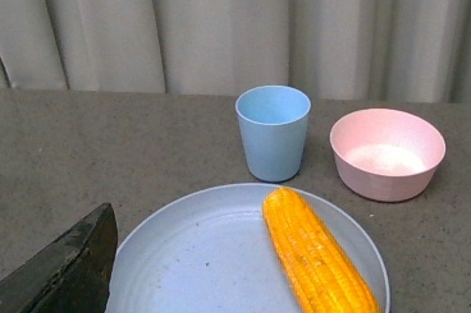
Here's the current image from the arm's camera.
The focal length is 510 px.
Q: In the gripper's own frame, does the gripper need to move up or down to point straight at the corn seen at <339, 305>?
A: Down.
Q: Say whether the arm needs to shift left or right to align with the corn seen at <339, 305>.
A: Right.
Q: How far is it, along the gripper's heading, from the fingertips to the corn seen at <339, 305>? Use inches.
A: 6.4in.
